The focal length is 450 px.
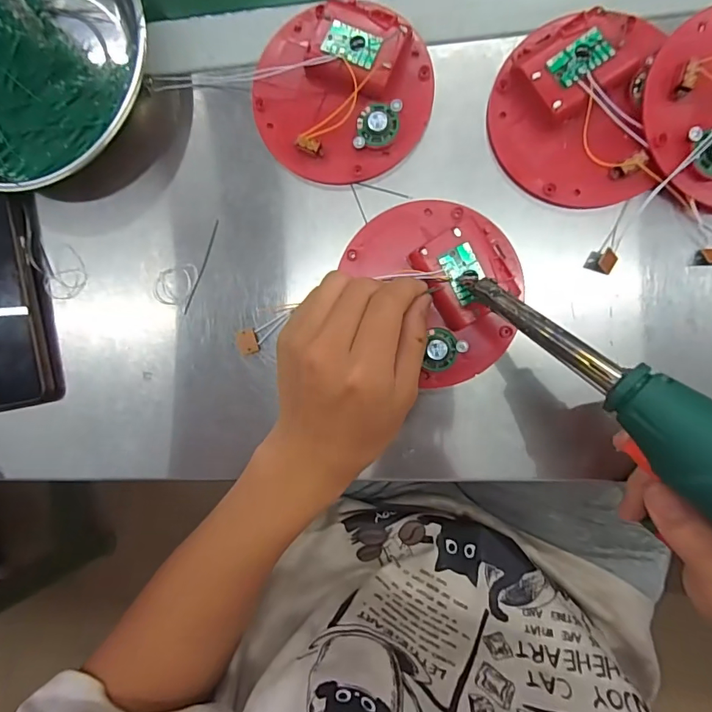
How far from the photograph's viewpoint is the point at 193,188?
0.33 m

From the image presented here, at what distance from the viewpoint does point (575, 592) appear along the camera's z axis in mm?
401

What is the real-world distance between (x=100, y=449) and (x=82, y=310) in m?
0.10

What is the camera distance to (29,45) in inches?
11.51

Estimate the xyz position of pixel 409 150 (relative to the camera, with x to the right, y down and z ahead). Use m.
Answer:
(0.036, -0.142, 0.302)

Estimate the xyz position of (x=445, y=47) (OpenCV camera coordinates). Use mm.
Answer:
(61, -212, 299)

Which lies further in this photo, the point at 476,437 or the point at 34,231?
the point at 476,437

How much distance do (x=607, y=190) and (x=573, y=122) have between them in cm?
4.8

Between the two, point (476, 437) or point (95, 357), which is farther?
point (476, 437)

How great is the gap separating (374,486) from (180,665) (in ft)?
0.72

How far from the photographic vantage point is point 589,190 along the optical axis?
11.54 inches

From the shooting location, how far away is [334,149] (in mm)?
300

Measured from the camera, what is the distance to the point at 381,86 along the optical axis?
0.28 m

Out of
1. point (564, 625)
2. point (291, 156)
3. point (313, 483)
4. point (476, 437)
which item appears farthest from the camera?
point (476, 437)

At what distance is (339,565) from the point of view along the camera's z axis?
1.301 feet

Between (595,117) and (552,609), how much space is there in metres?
0.34

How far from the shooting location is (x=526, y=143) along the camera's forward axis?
0.962ft

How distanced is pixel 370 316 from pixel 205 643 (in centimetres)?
23.7

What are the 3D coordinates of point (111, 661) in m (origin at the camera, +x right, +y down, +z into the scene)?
(-0.156, 0.192, 0.294)

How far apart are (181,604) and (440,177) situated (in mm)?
328

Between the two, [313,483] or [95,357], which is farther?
[95,357]

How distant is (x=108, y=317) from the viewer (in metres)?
0.33

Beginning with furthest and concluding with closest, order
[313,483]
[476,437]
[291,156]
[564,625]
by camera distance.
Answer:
[476,437], [564,625], [291,156], [313,483]
